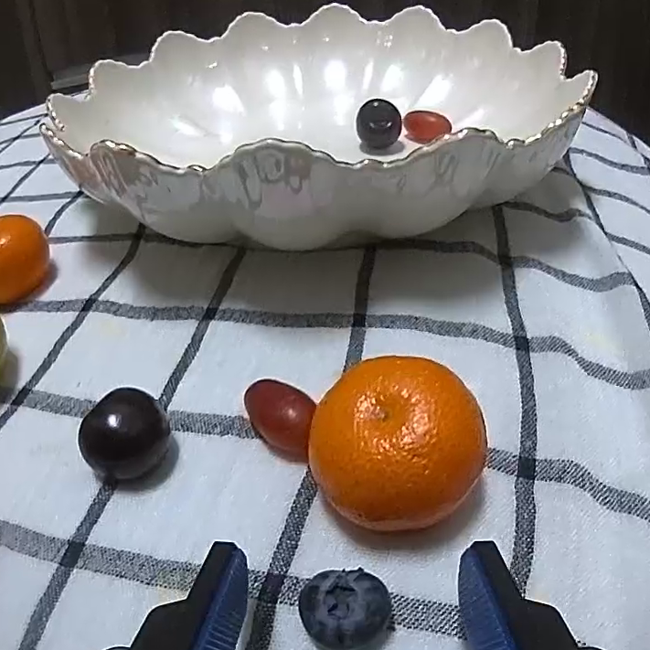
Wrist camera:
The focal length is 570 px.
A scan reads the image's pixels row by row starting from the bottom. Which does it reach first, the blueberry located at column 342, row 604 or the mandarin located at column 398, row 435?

The blueberry.

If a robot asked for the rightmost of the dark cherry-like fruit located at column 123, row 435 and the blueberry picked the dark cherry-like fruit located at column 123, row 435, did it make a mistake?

Yes.

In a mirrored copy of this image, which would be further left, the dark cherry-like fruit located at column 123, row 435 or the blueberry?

The blueberry.

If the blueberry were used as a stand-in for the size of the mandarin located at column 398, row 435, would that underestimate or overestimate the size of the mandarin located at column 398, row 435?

Underestimate.

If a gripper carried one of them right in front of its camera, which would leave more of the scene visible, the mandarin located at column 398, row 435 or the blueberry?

The blueberry.

